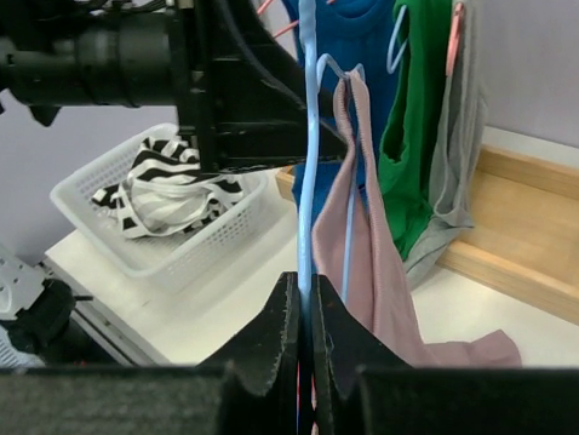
From where the picture was taken, the point at <201, 324> is about 71.3 cm away.
From where the picture was taken, the point at <46, 286> is about 63.6 cm away.
From where the picture was taken, the point at <59, 135> is about 90.6 cm away.
From where the picture was taken, the point at <342, 45> is about 59.8 cm away.
From where the picture was taken, the point at <521, 107> is about 84.5 cm away.
From where the picture was taken, the point at <126, 79> is about 27.5 cm away.
The point at <466, 86> appears at a camera distance of 50.1 cm.
Going straight from the point at <466, 86> to the point at <59, 135> covers 74.2 cm.
